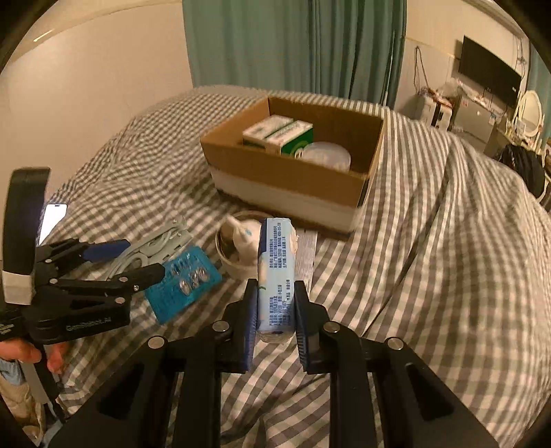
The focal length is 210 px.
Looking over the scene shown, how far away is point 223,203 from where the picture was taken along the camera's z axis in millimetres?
333

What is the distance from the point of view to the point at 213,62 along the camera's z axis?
0.841m

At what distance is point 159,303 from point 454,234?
404 mm

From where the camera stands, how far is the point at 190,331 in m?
0.200

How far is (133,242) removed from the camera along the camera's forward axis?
0.896ft

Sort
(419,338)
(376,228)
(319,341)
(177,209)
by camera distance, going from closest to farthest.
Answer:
(319,341) → (419,338) → (376,228) → (177,209)

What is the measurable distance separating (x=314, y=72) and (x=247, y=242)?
2457 mm

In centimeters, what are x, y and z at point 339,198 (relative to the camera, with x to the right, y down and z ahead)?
(7.2, -3.7, 22.3)

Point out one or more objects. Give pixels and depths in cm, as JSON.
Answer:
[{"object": "open cardboard box", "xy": [293, 172], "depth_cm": 22.6}]

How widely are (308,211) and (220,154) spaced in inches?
5.32

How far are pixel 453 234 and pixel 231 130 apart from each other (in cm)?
37.4

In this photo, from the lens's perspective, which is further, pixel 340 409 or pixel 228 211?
pixel 228 211

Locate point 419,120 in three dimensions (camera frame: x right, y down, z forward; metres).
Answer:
(1.256, -0.960, 1.314)

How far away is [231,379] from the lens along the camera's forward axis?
0.565ft

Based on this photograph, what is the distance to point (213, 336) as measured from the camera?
0.228 feet

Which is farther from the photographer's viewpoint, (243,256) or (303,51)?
(303,51)

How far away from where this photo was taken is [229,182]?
11.62 inches

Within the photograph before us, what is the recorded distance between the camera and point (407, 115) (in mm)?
1678
